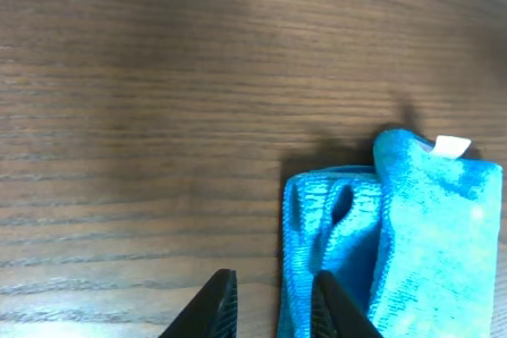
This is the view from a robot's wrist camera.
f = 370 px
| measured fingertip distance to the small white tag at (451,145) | 188 mm |
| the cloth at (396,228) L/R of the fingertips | right |
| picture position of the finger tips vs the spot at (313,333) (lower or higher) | higher |
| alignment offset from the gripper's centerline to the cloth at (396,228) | 68 mm to the right, 49 mm down |
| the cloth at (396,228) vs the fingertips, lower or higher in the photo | higher |
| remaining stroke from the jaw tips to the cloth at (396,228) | 90 mm |
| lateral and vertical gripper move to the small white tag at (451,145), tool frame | 117 mm to the right, 26 mm down |
